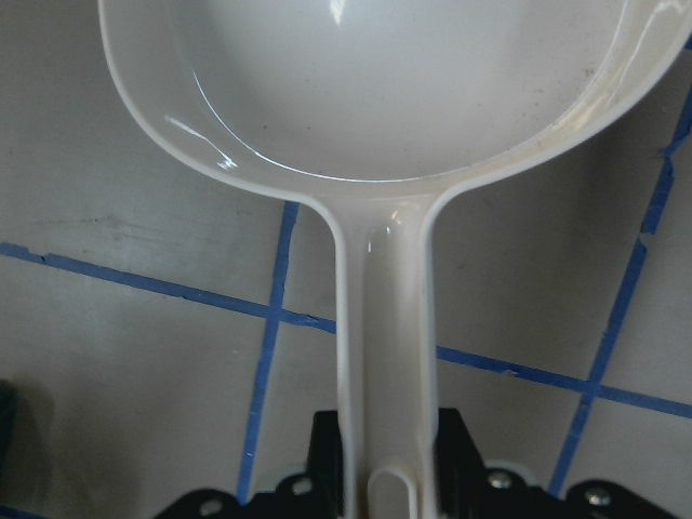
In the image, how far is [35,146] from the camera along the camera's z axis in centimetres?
34.6

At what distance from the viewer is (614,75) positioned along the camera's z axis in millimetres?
184

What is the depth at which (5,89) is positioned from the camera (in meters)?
0.34

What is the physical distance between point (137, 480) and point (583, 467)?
34.7cm

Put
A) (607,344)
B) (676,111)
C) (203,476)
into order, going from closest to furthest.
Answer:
(676,111) → (607,344) → (203,476)

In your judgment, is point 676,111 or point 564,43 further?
point 676,111

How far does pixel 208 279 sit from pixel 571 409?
0.28m

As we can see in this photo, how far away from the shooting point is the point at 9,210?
0.36 m

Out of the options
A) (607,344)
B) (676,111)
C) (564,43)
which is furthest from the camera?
(607,344)

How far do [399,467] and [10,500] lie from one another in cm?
42.9

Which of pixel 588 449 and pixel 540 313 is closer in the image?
pixel 540 313

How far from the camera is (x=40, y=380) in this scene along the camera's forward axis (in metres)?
0.39

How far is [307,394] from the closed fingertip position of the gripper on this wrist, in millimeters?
224

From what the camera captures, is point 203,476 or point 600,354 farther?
point 203,476

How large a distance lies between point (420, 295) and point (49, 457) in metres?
0.40

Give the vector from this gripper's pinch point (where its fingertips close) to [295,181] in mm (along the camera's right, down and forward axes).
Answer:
(-31, -86, 24)

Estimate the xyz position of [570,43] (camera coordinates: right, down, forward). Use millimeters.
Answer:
(90, -87, 203)

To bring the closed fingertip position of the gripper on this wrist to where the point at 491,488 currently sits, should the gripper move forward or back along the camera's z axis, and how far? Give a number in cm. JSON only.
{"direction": "back", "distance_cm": 5.0}

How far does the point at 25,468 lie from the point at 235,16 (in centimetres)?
39.8

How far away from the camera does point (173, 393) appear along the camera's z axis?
383 millimetres

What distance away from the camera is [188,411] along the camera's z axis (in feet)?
1.27

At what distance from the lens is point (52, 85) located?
0.34 metres

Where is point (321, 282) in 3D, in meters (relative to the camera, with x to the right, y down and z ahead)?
(-0.019, 0.016, 0.355)

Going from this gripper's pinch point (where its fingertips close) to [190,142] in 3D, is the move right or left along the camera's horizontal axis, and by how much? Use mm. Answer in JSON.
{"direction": "left", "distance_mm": 70}

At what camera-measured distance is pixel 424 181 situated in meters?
0.18

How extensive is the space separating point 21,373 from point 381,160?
1.129 feet

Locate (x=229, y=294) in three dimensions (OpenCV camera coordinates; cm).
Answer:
(-8.5, 2.5, 36.2)
